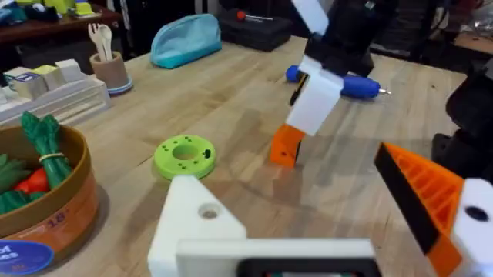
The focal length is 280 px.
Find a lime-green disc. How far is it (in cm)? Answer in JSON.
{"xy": [186, 153], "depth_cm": 42.9}
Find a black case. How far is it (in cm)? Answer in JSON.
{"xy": [263, 35], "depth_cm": 78.4}
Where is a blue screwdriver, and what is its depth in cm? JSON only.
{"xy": [362, 88], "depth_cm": 58.9}
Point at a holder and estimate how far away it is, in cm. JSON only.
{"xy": [110, 70], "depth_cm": 54.1}
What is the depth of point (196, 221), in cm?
10.8
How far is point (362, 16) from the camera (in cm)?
25.5
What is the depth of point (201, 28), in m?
0.729
